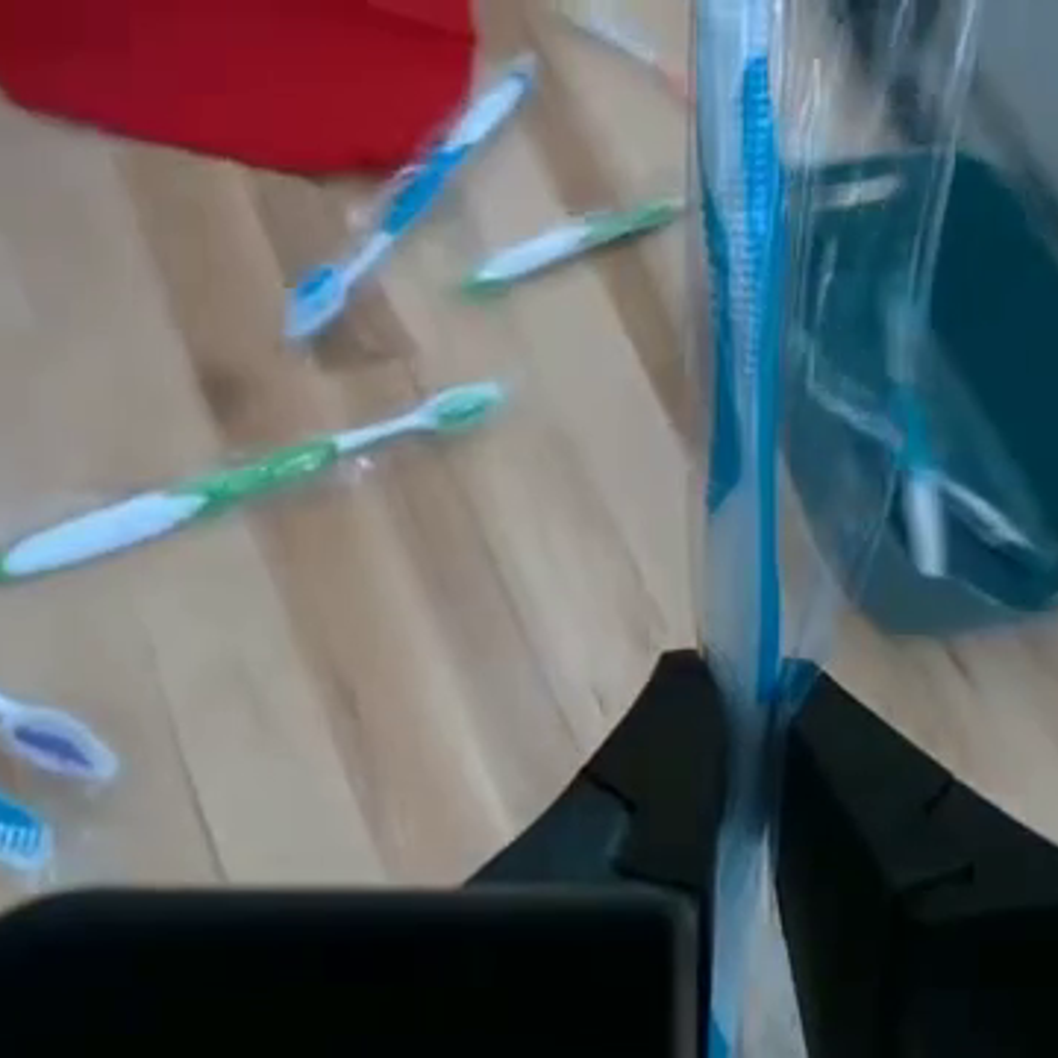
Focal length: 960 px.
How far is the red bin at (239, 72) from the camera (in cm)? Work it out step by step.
Physical size ≈ 18.3 cm
Opposite edges: (1, 89), (468, 89)
Size in pixels = 468 − 1 = 467 px
Depth = focal length × physical size ÷ size in pixels = 960 × 18.3 ÷ 467 = 37.6 cm
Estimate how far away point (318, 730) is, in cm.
31.8
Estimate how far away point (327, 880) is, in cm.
30.2
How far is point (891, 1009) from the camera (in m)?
0.06
